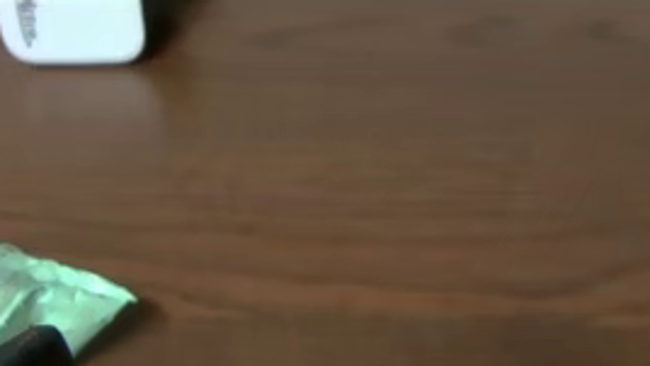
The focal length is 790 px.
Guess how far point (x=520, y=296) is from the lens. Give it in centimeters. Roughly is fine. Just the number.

32

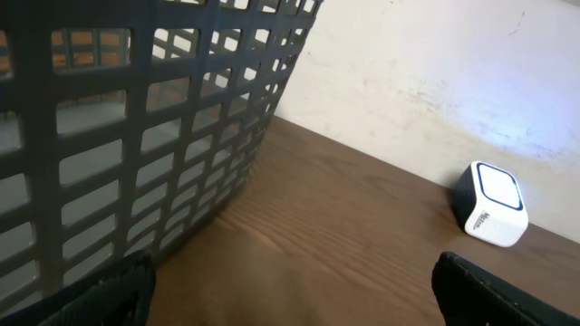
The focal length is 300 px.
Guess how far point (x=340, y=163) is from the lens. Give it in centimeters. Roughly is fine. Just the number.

54

